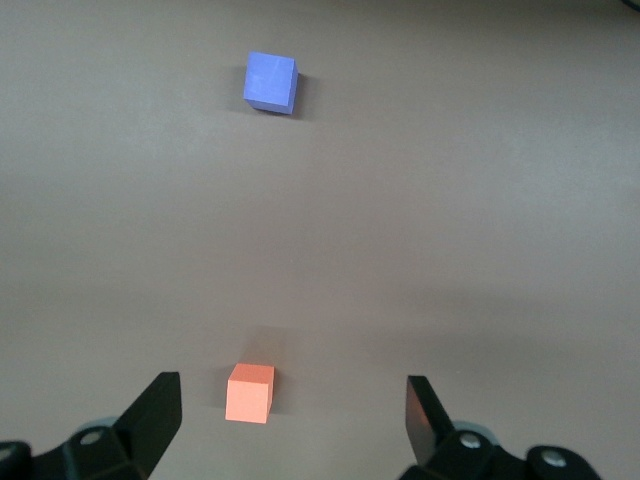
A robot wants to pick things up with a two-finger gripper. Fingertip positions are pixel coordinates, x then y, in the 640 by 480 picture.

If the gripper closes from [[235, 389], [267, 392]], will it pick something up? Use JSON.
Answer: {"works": false, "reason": "too_narrow"}

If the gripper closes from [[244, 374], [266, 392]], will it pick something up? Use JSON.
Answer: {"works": false, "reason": "too_narrow"}

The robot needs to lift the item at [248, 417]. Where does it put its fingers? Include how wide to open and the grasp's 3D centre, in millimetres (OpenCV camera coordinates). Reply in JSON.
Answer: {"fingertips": [[224, 388], [277, 394]], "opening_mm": 82, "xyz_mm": [-110, 232, 597]}

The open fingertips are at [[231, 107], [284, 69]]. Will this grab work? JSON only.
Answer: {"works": false, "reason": "finger_hits_object"}

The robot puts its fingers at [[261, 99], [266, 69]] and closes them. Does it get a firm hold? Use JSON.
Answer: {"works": false, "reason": "too_narrow"}

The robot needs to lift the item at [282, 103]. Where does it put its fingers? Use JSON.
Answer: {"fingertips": [[242, 80], [301, 91]]}

